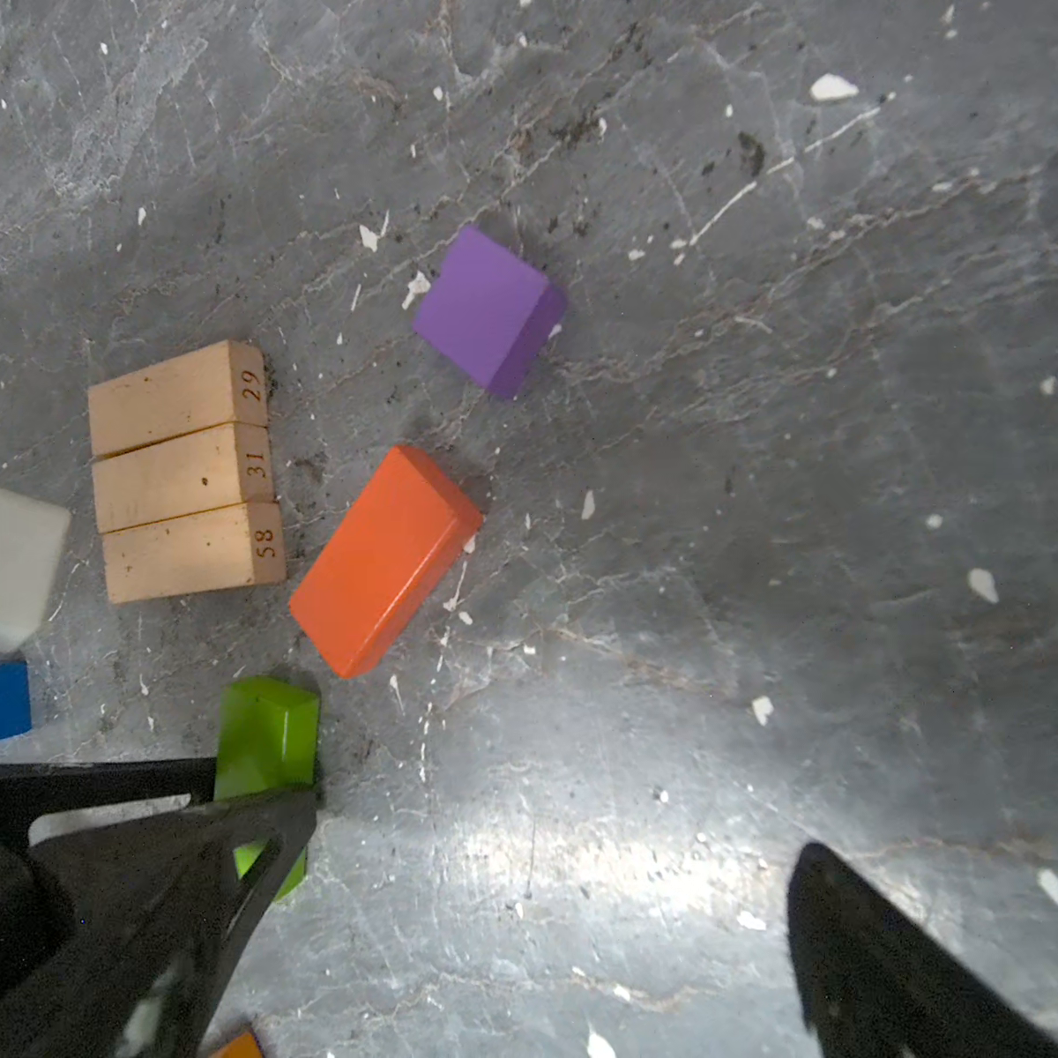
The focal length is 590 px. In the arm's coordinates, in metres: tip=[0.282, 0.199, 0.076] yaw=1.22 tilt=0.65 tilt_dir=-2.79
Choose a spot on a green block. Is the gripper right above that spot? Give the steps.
Green block: at (265, 747)
Spot straight below the gripper: (614, 741)
Error right in the image ~ -0.108 m
Error up in the image ~ -0.012 m
Image right, in the arm's axes = (cos(yaw), sin(yaw)) = (cos(1.22), sin(1.22)) = (0.344, 0.939)
Image up, in the arm's axes = (-sin(yaw), cos(yaw)) = (-0.939, 0.344)
Move = error right * image right + error up * image up = -0.108 * (0.344, 0.939) + (-0.012) * (-0.939, 0.344) = (-0.026, -0.106) m
Goal = tip + move = (0.282, 0.199) + (-0.026, -0.106) = (0.256, 0.093) m
Distance to move = sqrt((-0.026)**2 + (-0.106)**2) = 0.109 m
Lined up (within 0.02 m)? 0.109 >= 0.02, so no
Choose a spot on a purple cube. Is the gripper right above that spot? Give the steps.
Purple cube: at (495, 306)
Spot straight below the gripper: (614, 741)
Error right in the image ~ -0.025 m
Error up in the image ~ 0.104 m
Image right, in the arm's axes = (cos(yaw), sin(yaw)) = (cos(1.22), sin(1.22)) = (0.344, 0.939)
Image up, in the arm's axes = (-sin(yaw), cos(yaw)) = (-0.939, 0.344)
Move = error right * image right + error up * image up = -0.025 * (0.344, 0.939) + 0.104 * (-0.939, 0.344) = (-0.106, 0.012) m
Goal = tip + move = (0.282, 0.199) + (-0.106, 0.012) = (0.176, 0.211) m
Distance to move = sqrt((-0.106)**2 + 0.012**2) = 0.107 m
Lined up (within 0.02 m)? 0.107 >= 0.02, so no
